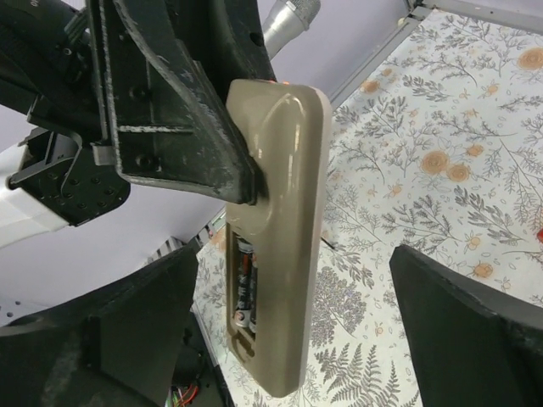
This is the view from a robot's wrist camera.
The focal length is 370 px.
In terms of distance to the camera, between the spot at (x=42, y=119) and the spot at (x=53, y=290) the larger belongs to the spot at (x=53, y=290).
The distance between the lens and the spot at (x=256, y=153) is 0.125 m.
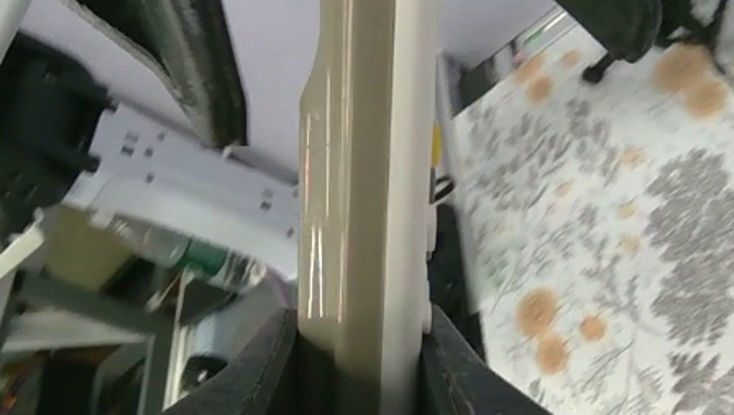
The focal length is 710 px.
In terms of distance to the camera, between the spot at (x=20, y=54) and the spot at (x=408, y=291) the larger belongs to the spot at (x=20, y=54).
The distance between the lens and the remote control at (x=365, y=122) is 0.105 m.
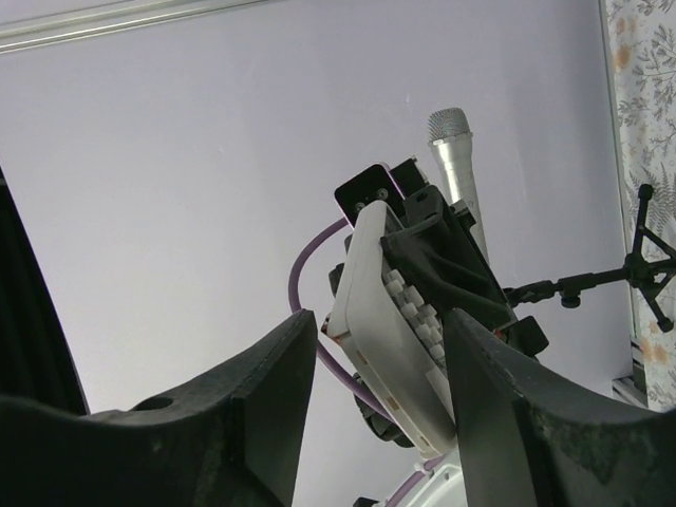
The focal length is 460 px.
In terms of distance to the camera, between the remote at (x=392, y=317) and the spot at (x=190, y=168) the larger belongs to the spot at (x=190, y=168).
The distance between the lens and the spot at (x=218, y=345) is 0.801 m.
